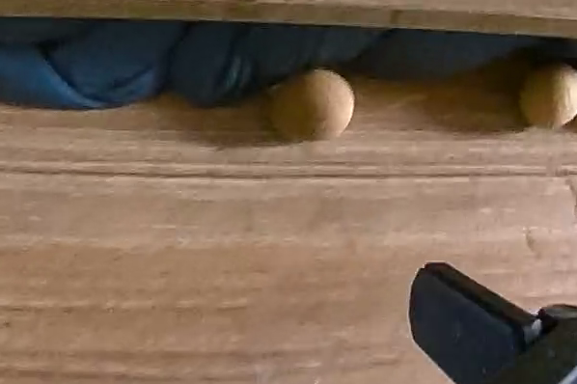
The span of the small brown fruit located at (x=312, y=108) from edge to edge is 0.03 m.
